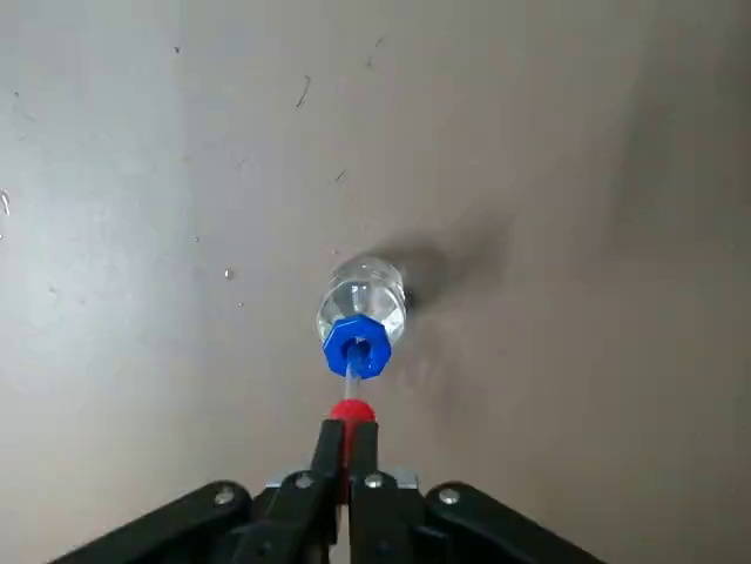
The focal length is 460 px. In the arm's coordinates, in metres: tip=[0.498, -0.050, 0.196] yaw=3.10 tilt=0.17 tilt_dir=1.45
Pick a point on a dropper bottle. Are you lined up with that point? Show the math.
Dropper bottle: at (362, 315)
Going straight down, the gripper lands at: (363, 338)
Error right in the image ~ 0.000 m
Error up in the image ~ 0.011 m
Image right, in the arm's axes = (cos(yaw), sin(yaw)) = (cos(3.10), sin(3.10)) = (-0.999, 0.042)
Image up, in the arm's axes = (-sin(yaw), cos(yaw)) = (-0.042, -0.999)
Move = error right * image right + error up * image up = 0.000 * (-0.999, 0.042) + 0.011 * (-0.042, -0.999) = (0.000, -0.011) m
Goal = tip + move = (0.498, -0.050) + (0.000, -0.011) = (0.498, -0.061) m
Distance to move = sqrt(0.000**2 + (-0.011)**2) = 0.011 m
Lined up (within 0.02 m)? 0.011 < 0.02, so yes
